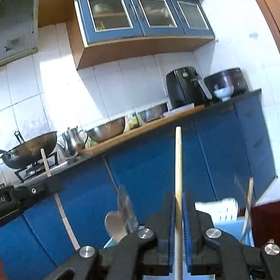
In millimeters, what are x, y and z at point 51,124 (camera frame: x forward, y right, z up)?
(1094, -556, 98)

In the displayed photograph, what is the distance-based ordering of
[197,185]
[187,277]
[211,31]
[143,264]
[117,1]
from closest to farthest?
1. [143,264]
2. [187,277]
3. [197,185]
4. [117,1]
5. [211,31]

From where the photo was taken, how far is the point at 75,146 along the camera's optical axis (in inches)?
41.09

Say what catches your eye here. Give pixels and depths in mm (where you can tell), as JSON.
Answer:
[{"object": "wok", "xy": [30, 149], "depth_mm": 718}, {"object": "fork-like handle", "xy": [248, 206]}, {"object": "light blue utensil box", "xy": [234, 227], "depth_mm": 182}, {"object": "black air fryer", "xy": [187, 87], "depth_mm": 1159}]

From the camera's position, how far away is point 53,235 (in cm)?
59.0

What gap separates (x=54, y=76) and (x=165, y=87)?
850mm

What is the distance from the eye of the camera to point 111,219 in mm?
260

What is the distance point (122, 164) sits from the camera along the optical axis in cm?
73.9

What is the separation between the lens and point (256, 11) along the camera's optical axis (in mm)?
990

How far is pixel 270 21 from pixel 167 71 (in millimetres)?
931

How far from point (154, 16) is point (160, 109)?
0.67 meters

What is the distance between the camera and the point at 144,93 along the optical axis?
4.577 ft

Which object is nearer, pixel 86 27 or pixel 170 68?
pixel 86 27

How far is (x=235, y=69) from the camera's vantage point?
3.919ft

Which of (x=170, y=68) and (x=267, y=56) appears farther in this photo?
(x=170, y=68)

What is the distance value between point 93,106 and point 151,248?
1223 millimetres

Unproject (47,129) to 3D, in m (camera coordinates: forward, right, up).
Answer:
(1.080, -0.578, 0.066)

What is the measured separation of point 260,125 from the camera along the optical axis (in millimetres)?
1226
